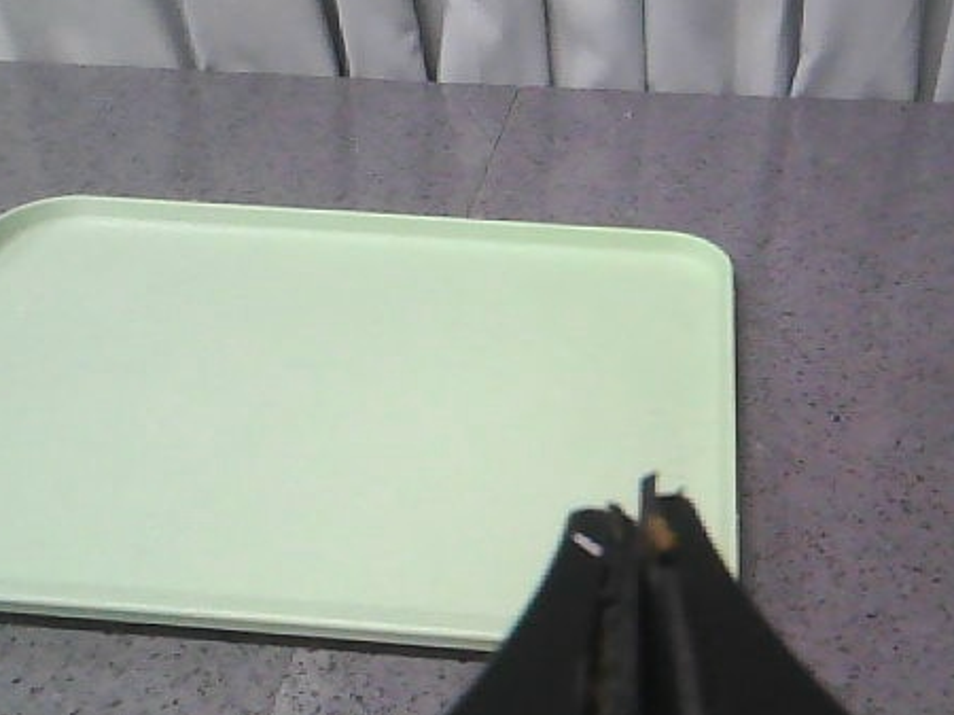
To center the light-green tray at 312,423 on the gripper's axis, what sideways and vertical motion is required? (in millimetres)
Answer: 126 millimetres left, then 124 millimetres down
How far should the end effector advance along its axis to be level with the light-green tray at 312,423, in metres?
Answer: about 0.28 metres
